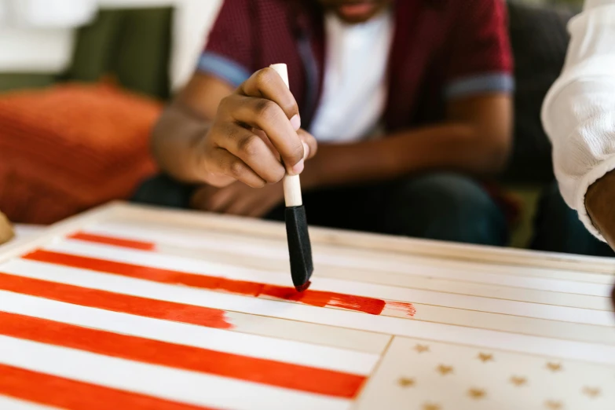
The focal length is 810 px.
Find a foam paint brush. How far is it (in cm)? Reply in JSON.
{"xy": [295, 220], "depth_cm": 56.2}
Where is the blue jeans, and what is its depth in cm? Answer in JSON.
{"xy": [385, 207], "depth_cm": 79.5}
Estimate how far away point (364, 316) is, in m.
0.55
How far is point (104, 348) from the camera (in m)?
0.52
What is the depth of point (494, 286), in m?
0.58
